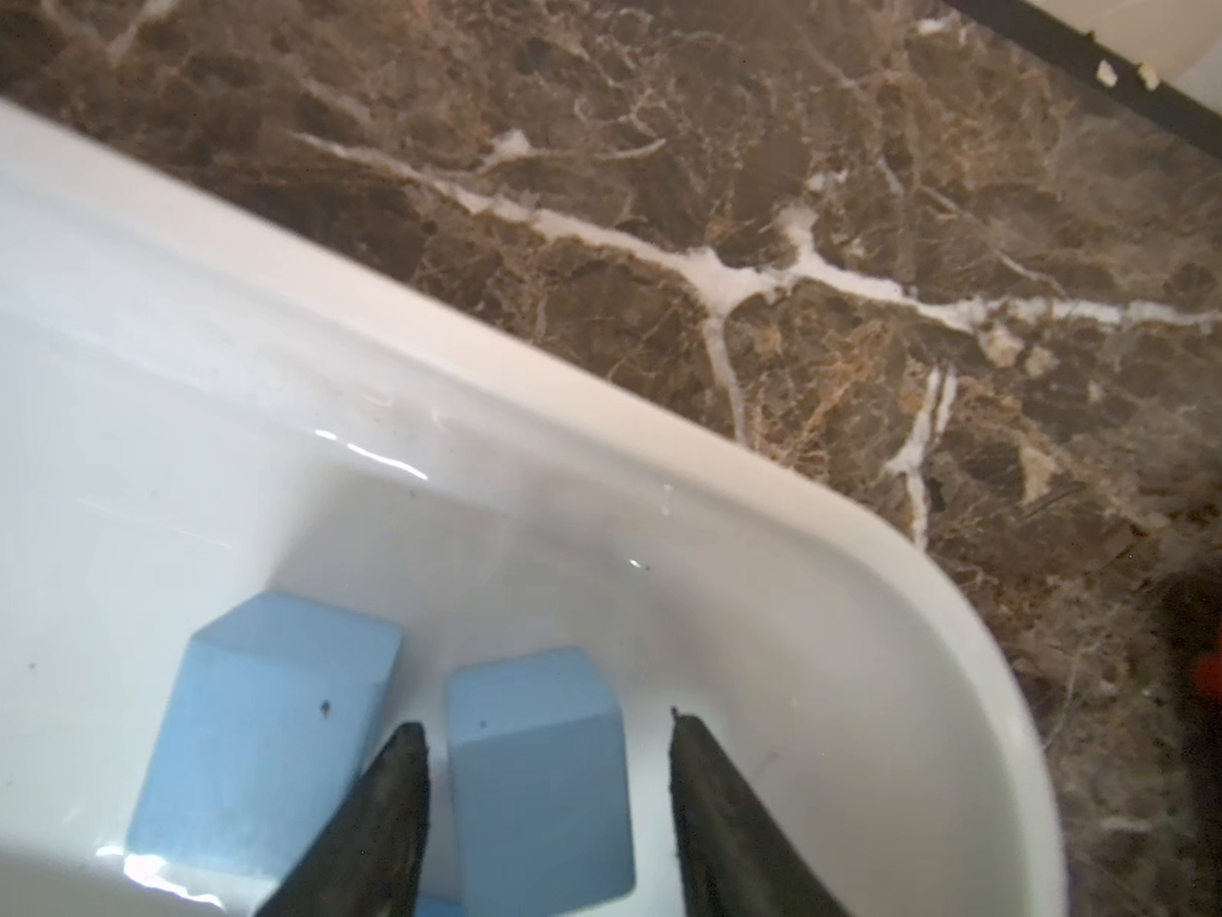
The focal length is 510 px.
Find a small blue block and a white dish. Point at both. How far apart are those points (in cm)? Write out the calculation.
Small blue block: at (268, 727), depth ≈ 7.8 cm
White dish: at (146, 415), depth ≈ 10.1 cm
Gap across the image ≈ 5.8 cm
Depth gap = 10.1 - 7.8 = 2.3 cm
Distance = sqrt(gap across the image^2 + depth gap^2) = sqrt(5.8^2 + 2.3^2) = 6.2 cm
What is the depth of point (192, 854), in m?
0.075
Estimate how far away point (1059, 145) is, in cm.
14.7
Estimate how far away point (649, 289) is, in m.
0.124
